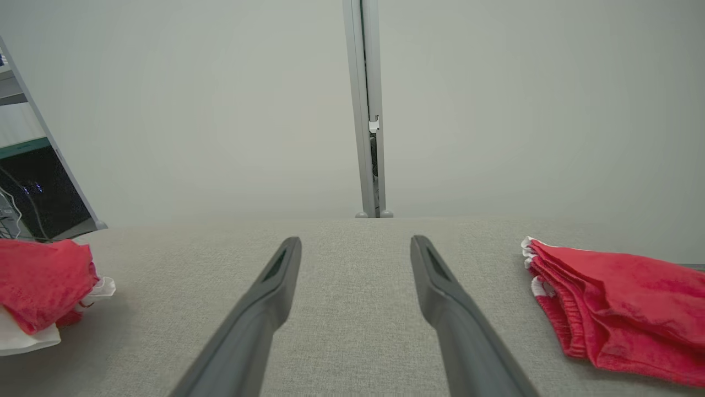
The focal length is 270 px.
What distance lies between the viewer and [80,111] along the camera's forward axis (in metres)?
0.760

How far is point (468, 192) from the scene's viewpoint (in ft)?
2.376

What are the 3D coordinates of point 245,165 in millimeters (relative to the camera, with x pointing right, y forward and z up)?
(-303, 775, 158)

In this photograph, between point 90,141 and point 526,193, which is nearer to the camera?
point 526,193

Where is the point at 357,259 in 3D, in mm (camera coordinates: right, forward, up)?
(7, 361, -52)

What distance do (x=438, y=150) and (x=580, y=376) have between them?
56.8 centimetres

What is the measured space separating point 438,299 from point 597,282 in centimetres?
21.3

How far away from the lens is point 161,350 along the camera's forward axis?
26.1 centimetres

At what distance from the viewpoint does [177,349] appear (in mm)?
260

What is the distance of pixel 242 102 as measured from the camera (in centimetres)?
69.2

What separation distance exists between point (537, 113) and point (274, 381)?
2.383 ft

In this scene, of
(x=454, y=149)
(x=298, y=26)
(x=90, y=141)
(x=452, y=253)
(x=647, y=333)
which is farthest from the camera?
(x=90, y=141)

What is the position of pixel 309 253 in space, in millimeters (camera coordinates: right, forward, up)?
(-61, 384, -46)

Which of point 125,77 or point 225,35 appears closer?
point 225,35

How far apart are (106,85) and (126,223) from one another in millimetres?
459

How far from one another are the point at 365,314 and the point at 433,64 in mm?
572

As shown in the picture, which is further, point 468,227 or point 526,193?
point 526,193

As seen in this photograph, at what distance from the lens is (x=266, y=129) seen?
71.7cm

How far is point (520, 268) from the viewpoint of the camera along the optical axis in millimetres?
323

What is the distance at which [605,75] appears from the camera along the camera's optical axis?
55.0 cm

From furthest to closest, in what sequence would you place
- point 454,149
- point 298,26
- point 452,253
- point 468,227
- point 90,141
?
point 90,141
point 454,149
point 298,26
point 468,227
point 452,253

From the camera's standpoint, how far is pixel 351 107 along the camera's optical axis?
0.663m

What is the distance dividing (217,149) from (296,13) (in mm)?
404
